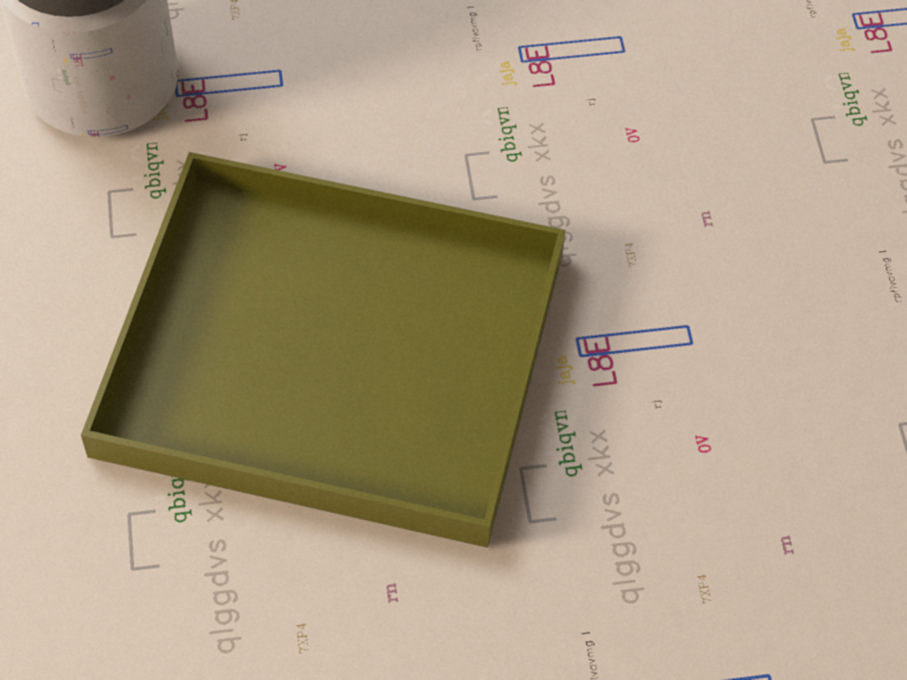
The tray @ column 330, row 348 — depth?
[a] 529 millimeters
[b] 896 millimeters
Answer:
[b] 896 millimeters
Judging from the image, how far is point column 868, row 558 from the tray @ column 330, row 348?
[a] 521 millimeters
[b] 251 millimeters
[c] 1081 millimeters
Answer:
[b] 251 millimeters
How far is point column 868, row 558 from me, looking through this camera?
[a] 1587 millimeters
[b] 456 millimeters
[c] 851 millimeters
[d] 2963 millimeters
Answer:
[c] 851 millimeters
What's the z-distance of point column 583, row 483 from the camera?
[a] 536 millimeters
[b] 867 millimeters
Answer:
[b] 867 millimeters
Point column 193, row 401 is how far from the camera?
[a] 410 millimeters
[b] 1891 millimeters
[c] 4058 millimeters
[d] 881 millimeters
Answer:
[d] 881 millimeters
